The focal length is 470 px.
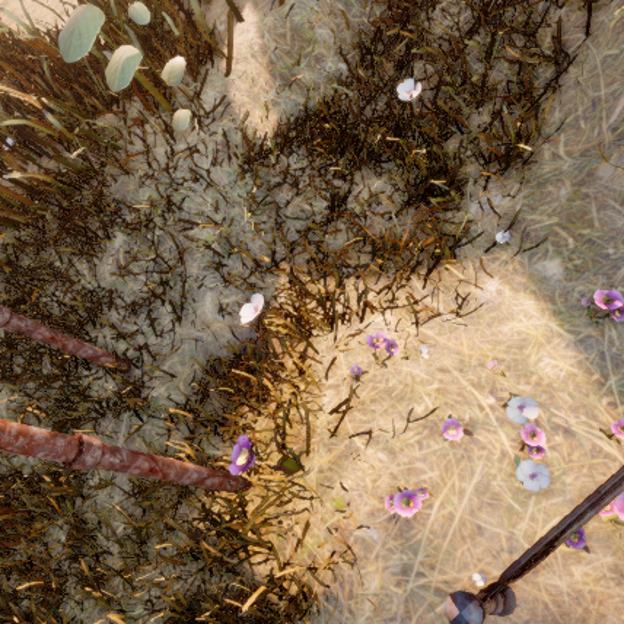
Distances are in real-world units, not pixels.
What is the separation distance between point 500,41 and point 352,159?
5.54 ft

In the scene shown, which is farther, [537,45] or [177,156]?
[177,156]

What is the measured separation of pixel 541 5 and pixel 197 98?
3267mm

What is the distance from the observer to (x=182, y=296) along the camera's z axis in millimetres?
5212

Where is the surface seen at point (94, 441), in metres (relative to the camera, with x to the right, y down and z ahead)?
(-1.35, 0.80, 2.74)

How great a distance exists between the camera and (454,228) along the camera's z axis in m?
4.05

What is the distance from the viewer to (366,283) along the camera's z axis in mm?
4483

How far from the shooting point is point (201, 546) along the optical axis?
11.9 feet

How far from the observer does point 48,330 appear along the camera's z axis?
14.3ft

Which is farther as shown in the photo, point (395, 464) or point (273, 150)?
point (273, 150)

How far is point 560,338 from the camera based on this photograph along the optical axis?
364cm

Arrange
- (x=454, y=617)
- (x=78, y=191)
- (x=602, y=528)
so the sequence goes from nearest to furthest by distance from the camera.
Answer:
(x=454, y=617) → (x=602, y=528) → (x=78, y=191)

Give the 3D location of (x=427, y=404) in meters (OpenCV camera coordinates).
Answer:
(0.86, 0.70, 3.60)

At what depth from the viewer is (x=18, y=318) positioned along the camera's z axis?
13.4 ft

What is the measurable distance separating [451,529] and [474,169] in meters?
3.15

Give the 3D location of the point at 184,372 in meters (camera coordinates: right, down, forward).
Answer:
(-1.43, 0.67, 5.05)

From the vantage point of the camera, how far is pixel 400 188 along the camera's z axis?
4.86 metres

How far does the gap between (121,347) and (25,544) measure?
2.49 m

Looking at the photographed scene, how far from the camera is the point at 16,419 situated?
561 cm

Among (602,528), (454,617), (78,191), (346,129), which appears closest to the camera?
(454,617)

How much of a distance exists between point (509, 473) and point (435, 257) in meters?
1.92

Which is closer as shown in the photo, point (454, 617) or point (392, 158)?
point (454, 617)

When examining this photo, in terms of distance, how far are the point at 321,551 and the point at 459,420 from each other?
1.39 m
